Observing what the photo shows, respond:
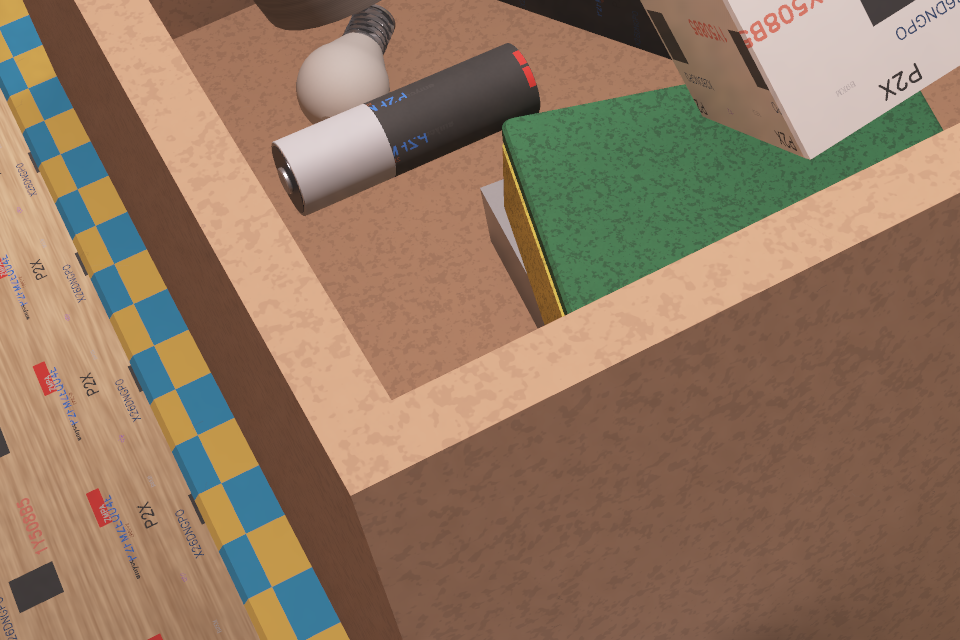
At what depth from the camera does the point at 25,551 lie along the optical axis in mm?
1529

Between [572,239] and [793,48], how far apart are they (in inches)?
3.13

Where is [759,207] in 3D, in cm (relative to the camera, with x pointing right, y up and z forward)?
(7.1, 2.8, 43.1)

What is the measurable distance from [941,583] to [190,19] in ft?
1.312

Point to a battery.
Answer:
(404, 128)

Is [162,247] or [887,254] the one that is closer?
[887,254]

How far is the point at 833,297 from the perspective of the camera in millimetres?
284

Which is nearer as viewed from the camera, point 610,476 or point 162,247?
point 610,476

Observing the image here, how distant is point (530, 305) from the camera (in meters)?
0.551

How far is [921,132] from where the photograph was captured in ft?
1.462

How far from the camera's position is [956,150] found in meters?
0.286

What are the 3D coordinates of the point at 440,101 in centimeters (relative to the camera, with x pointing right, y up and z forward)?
(-1.0, 5.7, 44.5)

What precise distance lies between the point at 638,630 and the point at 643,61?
13.15 inches

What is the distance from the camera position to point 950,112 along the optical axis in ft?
1.932

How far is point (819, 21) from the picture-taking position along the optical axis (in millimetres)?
375

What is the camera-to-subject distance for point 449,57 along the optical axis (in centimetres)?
64.3

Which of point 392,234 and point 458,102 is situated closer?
point 458,102

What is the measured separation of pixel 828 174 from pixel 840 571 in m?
0.122
